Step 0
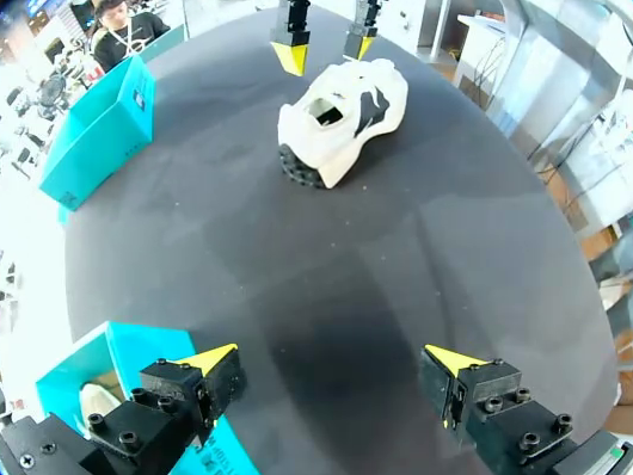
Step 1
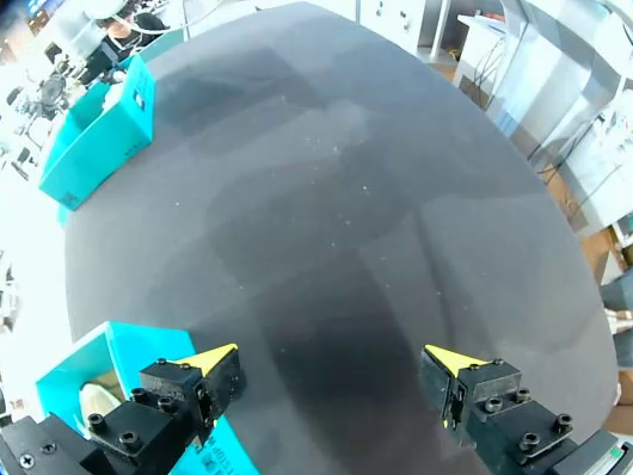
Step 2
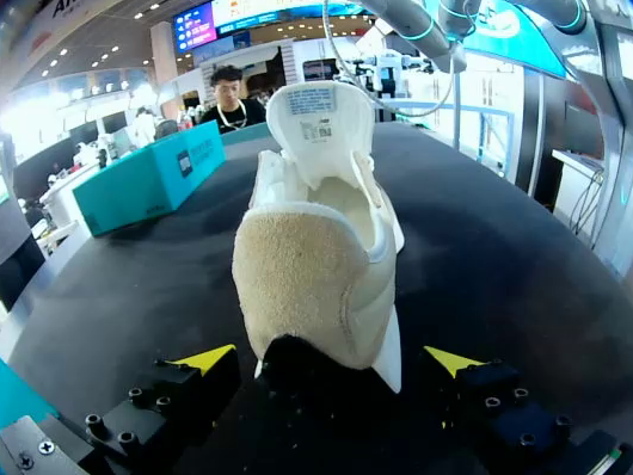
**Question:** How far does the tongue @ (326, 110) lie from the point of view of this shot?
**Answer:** 6.4 inches.

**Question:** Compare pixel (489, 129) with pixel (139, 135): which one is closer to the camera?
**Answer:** Pixel (489, 129).

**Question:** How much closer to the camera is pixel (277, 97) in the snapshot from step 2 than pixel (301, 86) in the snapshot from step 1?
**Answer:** 11.4 inches.

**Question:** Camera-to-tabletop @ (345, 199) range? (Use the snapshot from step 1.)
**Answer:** 13.3 inches.

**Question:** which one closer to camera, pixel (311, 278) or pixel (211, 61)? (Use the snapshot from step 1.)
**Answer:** Pixel (311, 278).

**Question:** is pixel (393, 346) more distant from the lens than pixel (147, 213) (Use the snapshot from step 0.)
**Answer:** No.

